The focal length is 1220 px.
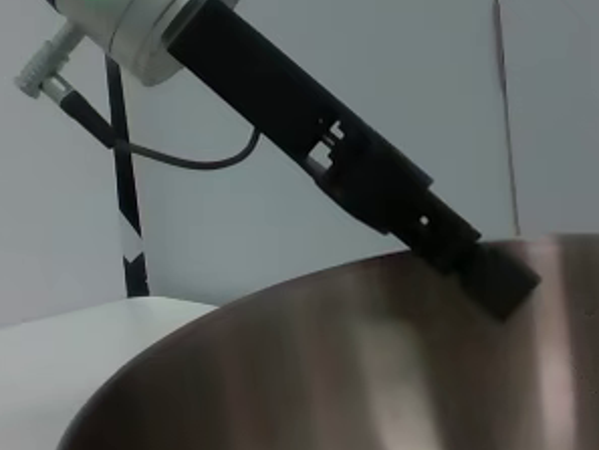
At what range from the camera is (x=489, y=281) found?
1.378 feet

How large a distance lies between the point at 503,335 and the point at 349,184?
0.255ft

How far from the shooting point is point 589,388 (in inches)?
16.63

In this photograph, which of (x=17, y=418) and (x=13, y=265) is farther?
(x=13, y=265)

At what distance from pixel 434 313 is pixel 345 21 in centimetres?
37.0

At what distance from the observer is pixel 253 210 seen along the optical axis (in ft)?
2.934

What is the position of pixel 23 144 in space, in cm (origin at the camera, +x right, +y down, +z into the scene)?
(-22.0, -6.4, 96.5)

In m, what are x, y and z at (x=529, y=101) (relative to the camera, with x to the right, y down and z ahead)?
(0.127, -0.068, 0.676)

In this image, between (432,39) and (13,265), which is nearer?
(432,39)

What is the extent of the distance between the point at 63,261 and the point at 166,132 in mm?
140

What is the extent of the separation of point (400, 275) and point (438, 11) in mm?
309

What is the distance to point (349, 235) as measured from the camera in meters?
0.817

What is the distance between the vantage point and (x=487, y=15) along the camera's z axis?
683mm

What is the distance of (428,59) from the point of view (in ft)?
2.378

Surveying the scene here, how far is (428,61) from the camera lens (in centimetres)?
72.5

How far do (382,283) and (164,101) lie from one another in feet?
1.792

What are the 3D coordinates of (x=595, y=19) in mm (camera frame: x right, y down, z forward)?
(153, -106, 630)

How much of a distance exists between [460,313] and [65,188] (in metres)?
0.611

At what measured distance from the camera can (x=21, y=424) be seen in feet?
2.338

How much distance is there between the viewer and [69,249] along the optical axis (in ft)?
3.282
